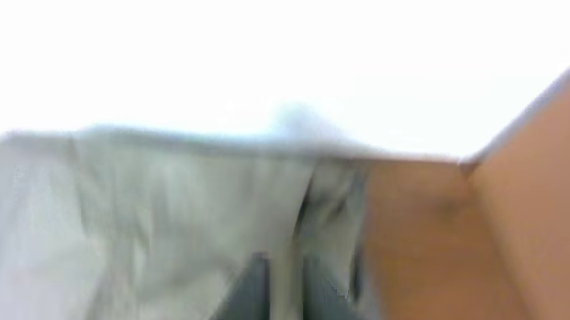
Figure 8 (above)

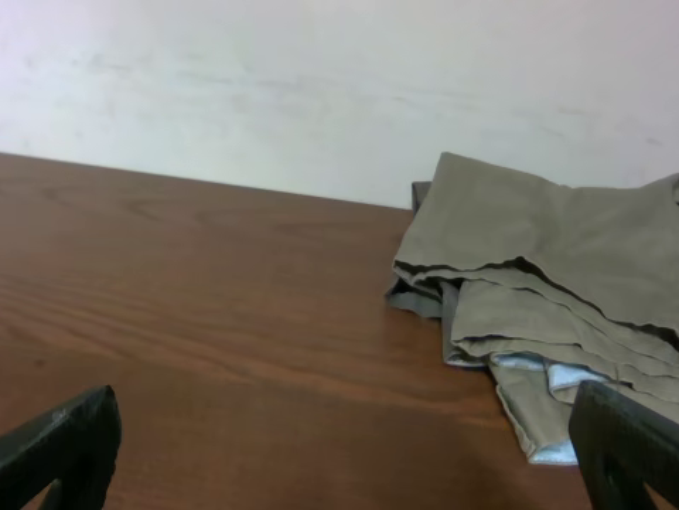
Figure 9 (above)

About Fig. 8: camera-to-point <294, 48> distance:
13 inches
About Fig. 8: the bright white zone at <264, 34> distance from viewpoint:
12 inches
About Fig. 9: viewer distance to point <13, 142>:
27 inches
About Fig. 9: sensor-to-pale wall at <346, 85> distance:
22 inches
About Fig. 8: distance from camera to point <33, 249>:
10 inches
